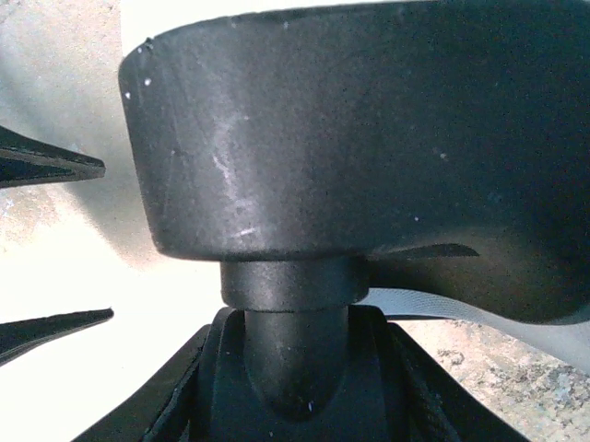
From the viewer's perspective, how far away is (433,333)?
270 mm

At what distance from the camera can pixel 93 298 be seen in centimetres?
26.3

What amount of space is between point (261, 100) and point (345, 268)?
0.033 m

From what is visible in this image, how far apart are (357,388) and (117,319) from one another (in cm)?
24.5

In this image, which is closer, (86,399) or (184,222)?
(184,222)

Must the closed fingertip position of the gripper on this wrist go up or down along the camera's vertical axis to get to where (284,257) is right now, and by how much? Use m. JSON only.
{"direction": "up", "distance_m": 0.026}

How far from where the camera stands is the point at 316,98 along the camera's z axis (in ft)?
0.181

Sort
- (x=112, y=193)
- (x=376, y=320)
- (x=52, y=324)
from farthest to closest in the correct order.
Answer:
(x=112, y=193) → (x=52, y=324) → (x=376, y=320)

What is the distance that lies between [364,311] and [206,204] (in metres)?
0.047

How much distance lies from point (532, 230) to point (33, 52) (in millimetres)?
320

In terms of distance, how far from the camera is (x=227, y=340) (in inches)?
3.04

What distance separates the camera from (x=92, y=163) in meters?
0.180

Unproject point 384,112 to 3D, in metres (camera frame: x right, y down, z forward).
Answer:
(0.014, -0.016, 0.056)

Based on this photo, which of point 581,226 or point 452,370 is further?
point 452,370

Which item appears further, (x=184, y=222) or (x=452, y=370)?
(x=452, y=370)

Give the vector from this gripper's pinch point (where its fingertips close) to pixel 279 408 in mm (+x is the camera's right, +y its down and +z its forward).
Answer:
(-4, 3, -28)

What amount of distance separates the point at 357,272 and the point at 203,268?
212 millimetres

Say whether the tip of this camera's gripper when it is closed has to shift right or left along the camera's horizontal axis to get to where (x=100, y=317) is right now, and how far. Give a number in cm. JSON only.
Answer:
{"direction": "left", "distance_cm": 8.9}

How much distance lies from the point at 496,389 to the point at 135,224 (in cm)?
29.8

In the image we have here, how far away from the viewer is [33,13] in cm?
25.2

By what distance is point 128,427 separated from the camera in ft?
0.171

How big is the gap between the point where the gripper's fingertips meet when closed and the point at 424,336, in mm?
206

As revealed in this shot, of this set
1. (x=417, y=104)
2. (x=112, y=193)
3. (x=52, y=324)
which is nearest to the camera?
(x=417, y=104)

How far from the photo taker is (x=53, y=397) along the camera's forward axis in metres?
0.266

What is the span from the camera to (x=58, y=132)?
257 mm

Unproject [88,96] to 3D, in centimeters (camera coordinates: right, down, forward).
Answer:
(-14.7, -8.8, 25.6)

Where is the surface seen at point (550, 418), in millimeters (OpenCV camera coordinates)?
(196, 154, 275)
